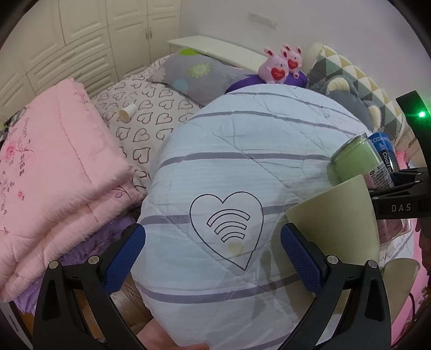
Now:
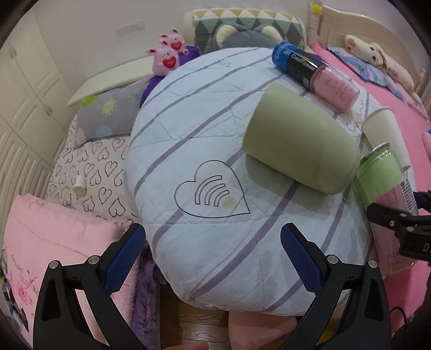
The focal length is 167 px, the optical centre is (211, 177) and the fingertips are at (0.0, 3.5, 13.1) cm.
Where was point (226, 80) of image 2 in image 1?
[317, 130]
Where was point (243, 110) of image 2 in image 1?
[313, 171]
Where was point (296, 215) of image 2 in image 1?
[277, 302]
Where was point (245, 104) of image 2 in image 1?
[317, 166]
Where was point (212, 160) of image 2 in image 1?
[253, 195]
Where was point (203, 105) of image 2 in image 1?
[282, 137]
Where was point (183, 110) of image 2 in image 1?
[263, 127]
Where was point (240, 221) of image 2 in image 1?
[231, 270]
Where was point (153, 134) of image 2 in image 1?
[220, 126]
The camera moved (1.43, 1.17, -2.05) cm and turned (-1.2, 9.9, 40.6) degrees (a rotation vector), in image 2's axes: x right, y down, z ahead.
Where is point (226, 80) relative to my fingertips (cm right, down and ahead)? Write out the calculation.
In image 1: (317, 130)
Lens distortion: too large to triangulate
Estimated depth: about 25.3 cm
Right of the camera: about 2.7 cm
Down from the camera: about -16.7 cm
Offset = (right, down, depth) - fingertips = (2.7, -16.7, 25.3) - (0.0, 3.5, 13.1) = (2.7, -20.2, 12.2) cm
If I closed now, would that point be between the fingertips? no
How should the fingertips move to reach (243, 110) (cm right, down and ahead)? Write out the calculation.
In image 1: (313, 171)
Lens distortion: too large to triangulate
Estimated depth: about 21.0 cm
Right of the camera: about 4.4 cm
Down from the camera: about -9.0 cm
Offset = (right, down, depth) - fingertips = (4.4, -9.0, 21.0) - (0.0, 3.5, 13.1) = (4.4, -12.5, 7.9) cm
If I closed now, would that point be between the fingertips? no
